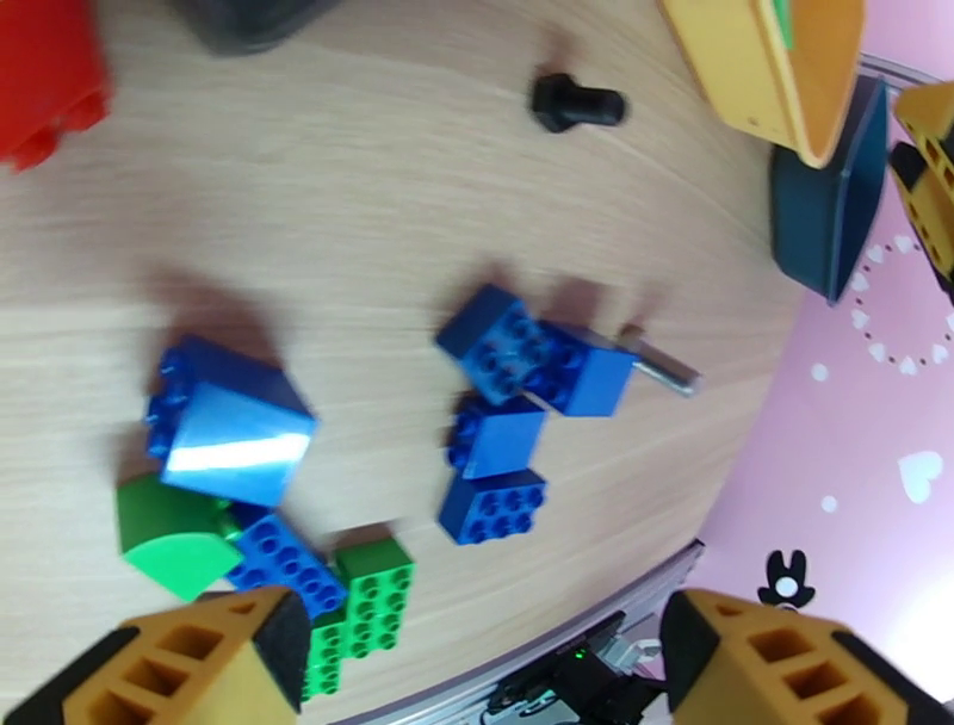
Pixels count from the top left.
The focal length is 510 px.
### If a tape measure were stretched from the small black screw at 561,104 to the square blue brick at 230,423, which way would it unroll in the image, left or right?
left

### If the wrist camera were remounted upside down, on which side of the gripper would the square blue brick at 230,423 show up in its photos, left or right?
right

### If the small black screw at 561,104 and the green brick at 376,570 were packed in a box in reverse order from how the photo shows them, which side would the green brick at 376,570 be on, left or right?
right

